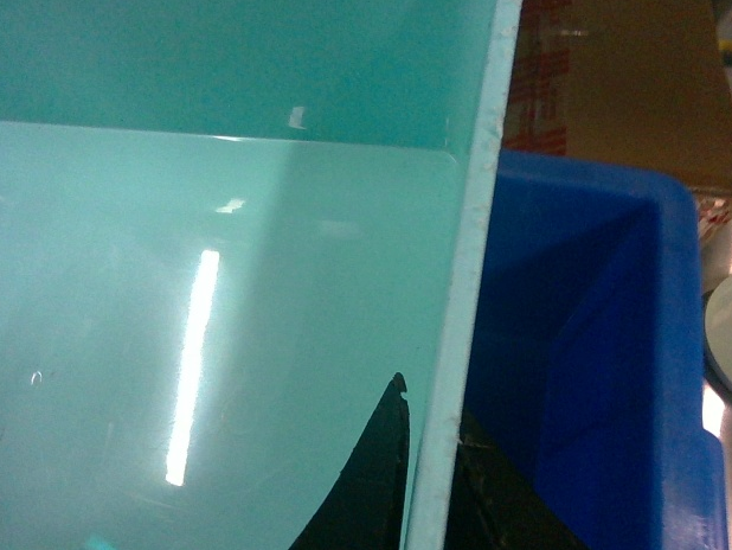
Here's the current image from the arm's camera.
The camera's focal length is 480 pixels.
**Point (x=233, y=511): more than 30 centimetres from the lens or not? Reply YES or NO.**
NO.

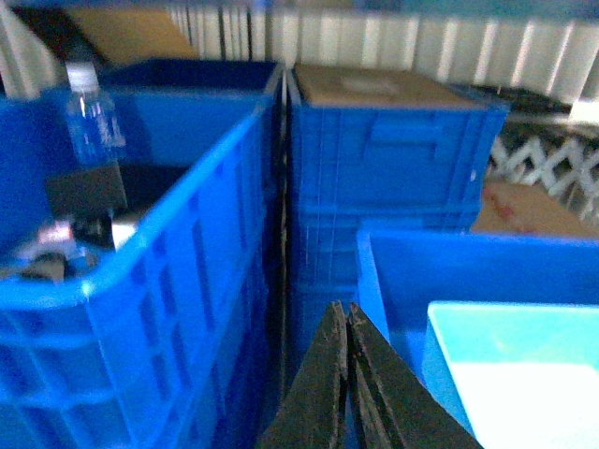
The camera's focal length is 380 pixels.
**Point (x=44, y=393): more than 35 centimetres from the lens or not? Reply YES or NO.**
NO.

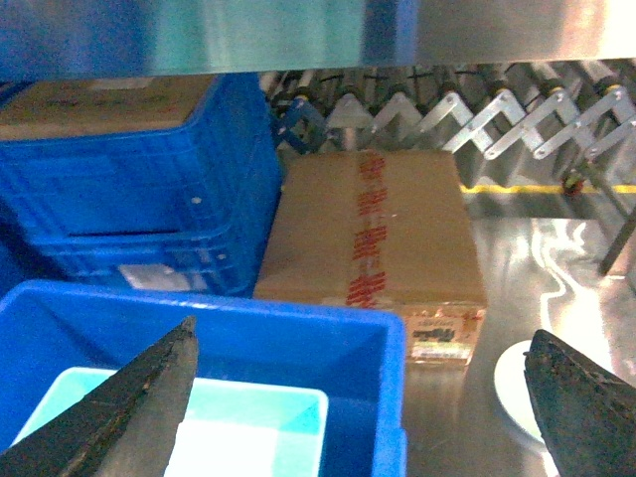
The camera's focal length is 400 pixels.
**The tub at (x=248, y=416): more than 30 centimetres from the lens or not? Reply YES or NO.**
YES.

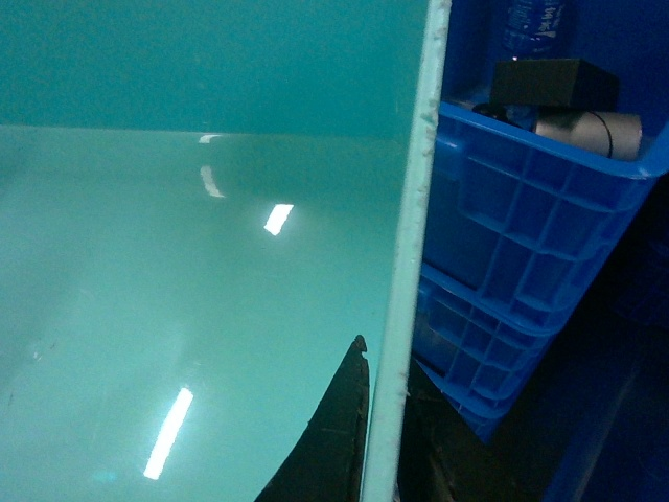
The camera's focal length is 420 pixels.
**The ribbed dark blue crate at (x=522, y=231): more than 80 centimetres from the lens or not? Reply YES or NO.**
NO.

